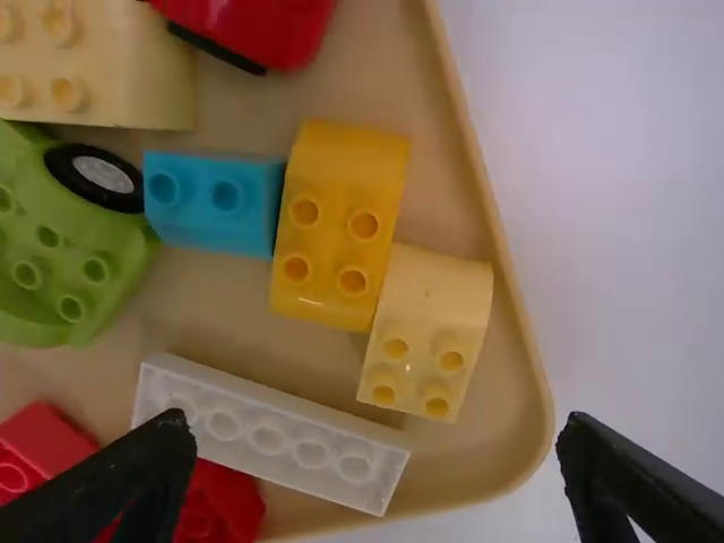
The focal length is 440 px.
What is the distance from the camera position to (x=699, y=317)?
0.459ft

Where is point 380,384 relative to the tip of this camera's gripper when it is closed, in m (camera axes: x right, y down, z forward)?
(0.002, -0.003, 0.035)

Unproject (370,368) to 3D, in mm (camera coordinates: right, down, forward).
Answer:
(0, 28, 132)

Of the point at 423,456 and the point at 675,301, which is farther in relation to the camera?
the point at 423,456

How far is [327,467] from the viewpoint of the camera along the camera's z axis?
156mm

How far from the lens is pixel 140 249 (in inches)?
5.14

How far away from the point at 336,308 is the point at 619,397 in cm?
10.4

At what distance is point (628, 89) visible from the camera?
12.2 centimetres

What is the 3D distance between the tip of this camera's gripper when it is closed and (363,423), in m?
0.06

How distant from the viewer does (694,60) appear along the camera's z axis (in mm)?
118

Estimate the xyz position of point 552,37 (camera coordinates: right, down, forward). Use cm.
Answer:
(5.0, -6.5, 12.0)

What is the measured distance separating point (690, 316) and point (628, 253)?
30 mm

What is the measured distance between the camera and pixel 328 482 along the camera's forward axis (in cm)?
15.7

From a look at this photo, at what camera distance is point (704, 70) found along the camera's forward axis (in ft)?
0.39

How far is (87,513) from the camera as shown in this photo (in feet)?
0.20

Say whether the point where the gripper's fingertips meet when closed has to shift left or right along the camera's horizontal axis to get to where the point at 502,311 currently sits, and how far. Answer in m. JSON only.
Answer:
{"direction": "right", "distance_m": 0.042}

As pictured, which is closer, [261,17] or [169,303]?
[261,17]

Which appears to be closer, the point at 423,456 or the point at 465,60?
the point at 465,60

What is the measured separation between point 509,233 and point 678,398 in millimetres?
83

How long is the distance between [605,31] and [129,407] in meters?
0.20

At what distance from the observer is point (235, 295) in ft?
0.50

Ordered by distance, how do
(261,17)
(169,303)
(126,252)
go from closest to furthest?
(261,17), (126,252), (169,303)

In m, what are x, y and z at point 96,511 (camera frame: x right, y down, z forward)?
(-0.040, 0.034, 0.064)

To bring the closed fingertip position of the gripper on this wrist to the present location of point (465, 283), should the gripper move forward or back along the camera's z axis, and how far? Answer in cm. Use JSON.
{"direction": "forward", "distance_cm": 3.3}

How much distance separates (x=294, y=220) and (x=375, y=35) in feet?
0.19

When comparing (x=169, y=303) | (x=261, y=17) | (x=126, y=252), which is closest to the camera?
(x=261, y=17)

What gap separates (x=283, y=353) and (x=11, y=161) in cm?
9.9
